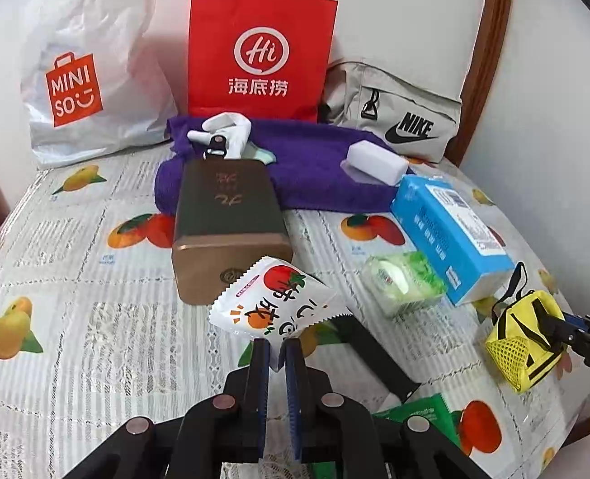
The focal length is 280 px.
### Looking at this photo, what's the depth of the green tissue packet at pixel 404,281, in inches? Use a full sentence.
The green tissue packet at pixel 404,281 has a depth from the camera of 8.9 inches.

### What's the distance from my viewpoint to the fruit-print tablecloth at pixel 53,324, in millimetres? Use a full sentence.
The fruit-print tablecloth at pixel 53,324 appears at a camera distance of 151 millimetres.

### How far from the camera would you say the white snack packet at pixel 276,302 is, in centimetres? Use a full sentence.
Relative to the camera, the white snack packet at pixel 276,302 sits at a depth of 13.0 centimetres.

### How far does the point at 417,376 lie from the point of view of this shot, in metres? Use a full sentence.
Along the camera's viewing axis, the point at 417,376 is 0.185 metres out.

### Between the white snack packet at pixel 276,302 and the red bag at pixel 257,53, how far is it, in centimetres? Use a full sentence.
The straight-line distance between the red bag at pixel 257,53 and the white snack packet at pixel 276,302 is 40.6 centimetres.

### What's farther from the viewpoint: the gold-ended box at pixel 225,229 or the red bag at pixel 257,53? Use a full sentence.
Checking the gold-ended box at pixel 225,229 against the red bag at pixel 257,53, the farther from the camera turns out to be the red bag.

